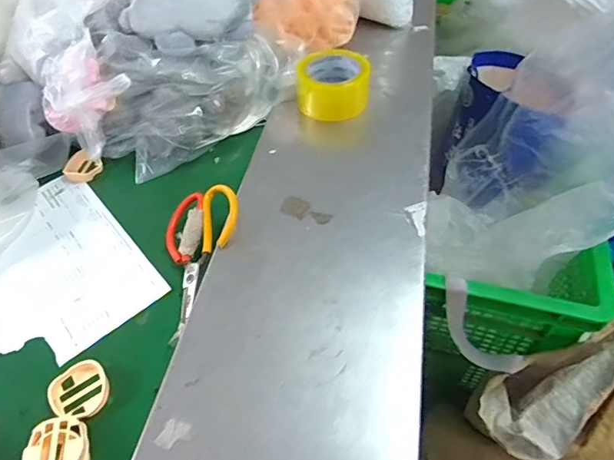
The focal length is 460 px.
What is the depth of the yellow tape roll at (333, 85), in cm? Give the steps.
Edge pixels: (295, 85), (370, 85)
Actual span ≈ 11.5 cm
Apparent span = 370 - 295 = 75 px
Distance = focal length · actual span / apparent span = 460 · 11.5 / 75 = 70.5 cm
